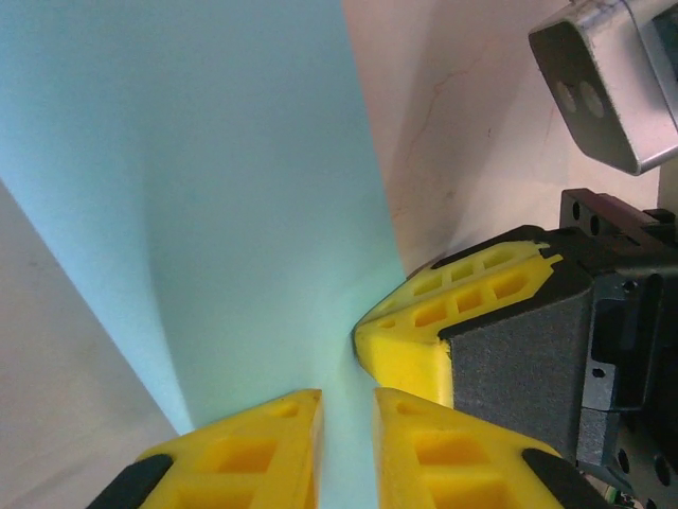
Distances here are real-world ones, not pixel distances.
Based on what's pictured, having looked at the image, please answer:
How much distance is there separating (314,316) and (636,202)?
39.6cm

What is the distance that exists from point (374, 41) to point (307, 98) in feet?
0.098

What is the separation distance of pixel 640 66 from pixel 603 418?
8.8cm

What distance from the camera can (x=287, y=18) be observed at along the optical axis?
0.098 metres

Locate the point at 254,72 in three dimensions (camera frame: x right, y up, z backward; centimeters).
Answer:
(-1.9, 4.1, -9.5)

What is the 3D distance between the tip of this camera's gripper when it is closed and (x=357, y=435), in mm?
67

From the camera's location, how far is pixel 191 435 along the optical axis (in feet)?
0.229

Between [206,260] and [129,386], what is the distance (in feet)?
0.104

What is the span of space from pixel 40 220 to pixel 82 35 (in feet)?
0.107

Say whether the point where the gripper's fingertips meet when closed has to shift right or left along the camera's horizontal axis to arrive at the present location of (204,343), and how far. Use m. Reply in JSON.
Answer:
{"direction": "left", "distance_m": 0.034}

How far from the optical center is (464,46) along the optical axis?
0.149 metres

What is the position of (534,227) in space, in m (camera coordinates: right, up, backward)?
(0.065, 0.009, -0.139)

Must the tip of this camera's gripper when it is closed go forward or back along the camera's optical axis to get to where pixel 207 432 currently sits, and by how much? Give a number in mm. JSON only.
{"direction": "back", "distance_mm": 23}

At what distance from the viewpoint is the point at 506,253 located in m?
0.131

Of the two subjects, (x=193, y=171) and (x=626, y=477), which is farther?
(x=626, y=477)

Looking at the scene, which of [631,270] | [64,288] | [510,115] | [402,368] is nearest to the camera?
[64,288]

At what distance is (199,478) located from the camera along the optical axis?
58 mm

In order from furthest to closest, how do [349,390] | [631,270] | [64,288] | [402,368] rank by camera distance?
1. [349,390]
2. [402,368]
3. [631,270]
4. [64,288]

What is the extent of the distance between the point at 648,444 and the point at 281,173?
0.116 metres

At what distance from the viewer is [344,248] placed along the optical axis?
0.418 feet

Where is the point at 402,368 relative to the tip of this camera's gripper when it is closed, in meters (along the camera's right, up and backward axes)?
(0.016, 0.002, -0.025)

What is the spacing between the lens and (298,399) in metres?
0.084

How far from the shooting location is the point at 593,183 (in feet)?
0.947

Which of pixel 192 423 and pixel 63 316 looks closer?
pixel 63 316

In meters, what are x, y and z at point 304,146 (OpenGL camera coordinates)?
(-0.009, 0.028, -0.109)

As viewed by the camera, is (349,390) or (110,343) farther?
(349,390)

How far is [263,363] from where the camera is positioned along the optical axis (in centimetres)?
11.4
